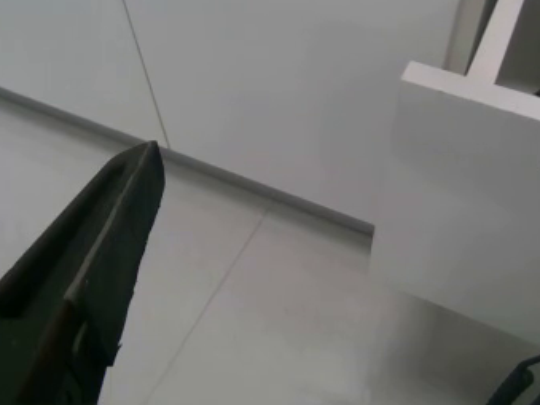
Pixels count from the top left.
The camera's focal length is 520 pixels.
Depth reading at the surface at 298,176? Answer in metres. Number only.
0.752
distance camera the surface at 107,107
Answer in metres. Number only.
0.851
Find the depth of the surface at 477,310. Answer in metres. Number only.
0.391
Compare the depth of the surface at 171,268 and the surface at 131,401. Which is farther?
surface at 171,268
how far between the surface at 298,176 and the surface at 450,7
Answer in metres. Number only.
0.358
